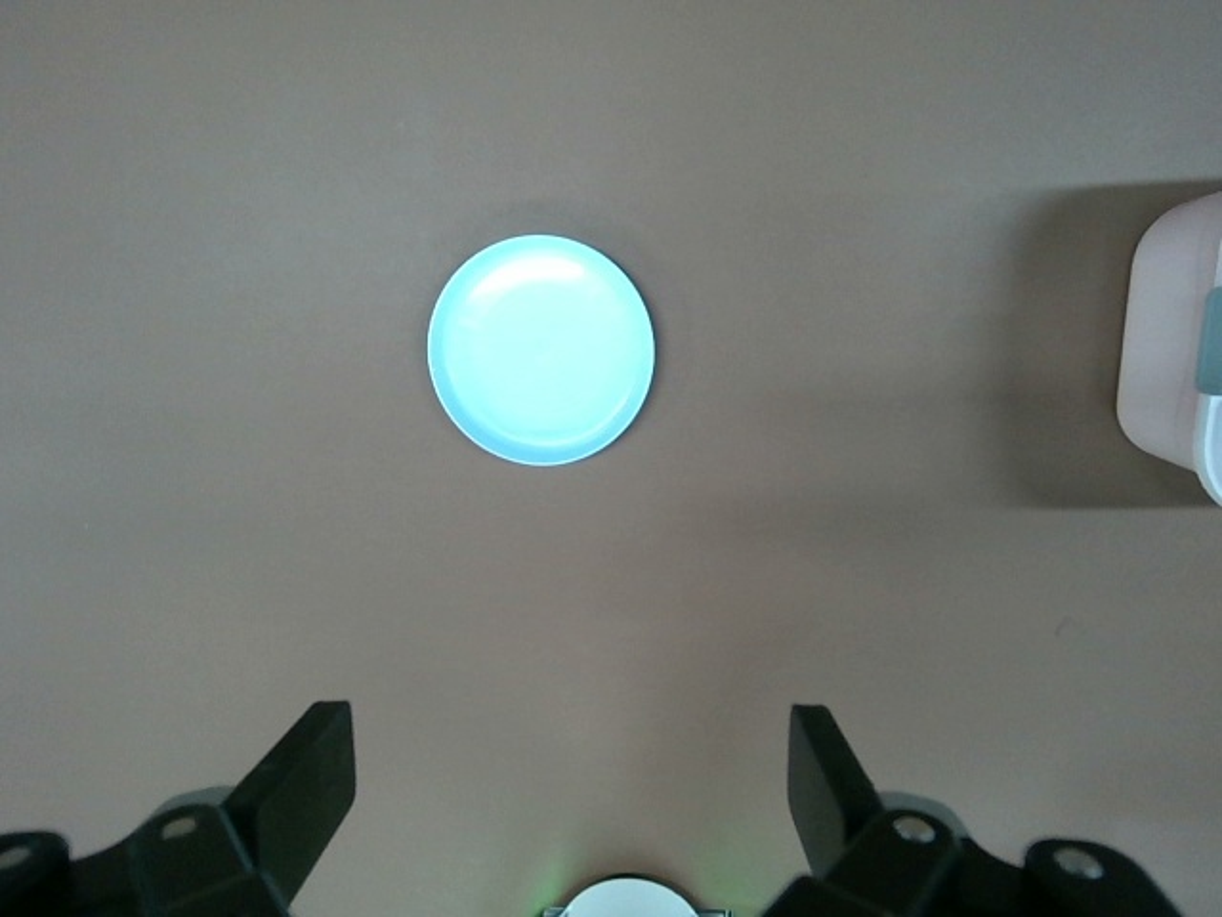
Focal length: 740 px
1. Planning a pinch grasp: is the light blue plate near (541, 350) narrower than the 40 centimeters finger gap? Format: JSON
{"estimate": true}
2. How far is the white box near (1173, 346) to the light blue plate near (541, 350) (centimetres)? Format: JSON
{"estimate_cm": 45.8}
